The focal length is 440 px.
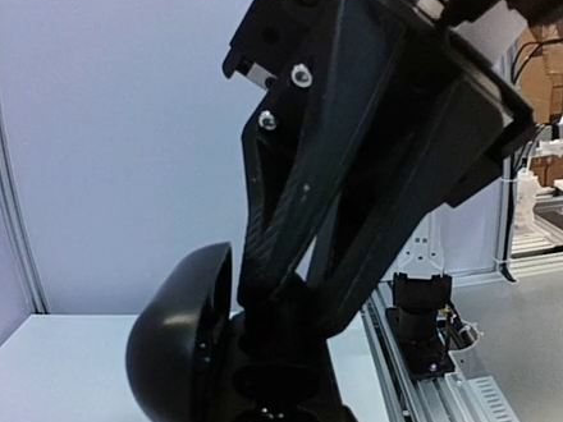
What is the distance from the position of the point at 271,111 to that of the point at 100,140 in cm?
74.6

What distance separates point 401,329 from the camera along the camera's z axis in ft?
2.14

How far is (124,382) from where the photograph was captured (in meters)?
0.62

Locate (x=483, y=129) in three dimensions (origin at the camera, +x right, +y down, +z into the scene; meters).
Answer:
(0.054, -0.022, 0.108)

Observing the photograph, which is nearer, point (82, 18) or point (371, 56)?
point (371, 56)

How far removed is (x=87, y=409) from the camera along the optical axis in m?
0.56

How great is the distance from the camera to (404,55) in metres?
0.11

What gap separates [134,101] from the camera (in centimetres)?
76.5

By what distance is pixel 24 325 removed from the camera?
2.598 feet

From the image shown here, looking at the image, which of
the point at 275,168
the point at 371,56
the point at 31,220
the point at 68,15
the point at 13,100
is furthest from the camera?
the point at 31,220

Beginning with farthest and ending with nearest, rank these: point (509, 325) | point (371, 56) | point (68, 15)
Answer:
point (68, 15)
point (509, 325)
point (371, 56)

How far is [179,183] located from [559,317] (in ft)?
2.44

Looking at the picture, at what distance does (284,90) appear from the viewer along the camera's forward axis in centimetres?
12.7

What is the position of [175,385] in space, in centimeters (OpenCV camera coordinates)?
(-1.6, 2.7, 6.2)

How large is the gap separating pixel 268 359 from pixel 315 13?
3.71 inches

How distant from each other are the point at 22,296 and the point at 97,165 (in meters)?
0.36

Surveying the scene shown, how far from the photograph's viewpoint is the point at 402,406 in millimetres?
534

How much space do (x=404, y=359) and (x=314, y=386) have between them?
594 millimetres

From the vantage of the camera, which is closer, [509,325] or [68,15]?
[509,325]

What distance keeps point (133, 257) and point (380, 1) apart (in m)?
0.83

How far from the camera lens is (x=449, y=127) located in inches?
4.07

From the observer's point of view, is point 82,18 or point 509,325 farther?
point 82,18

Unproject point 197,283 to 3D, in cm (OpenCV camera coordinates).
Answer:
(-1.6, 1.4, 8.0)
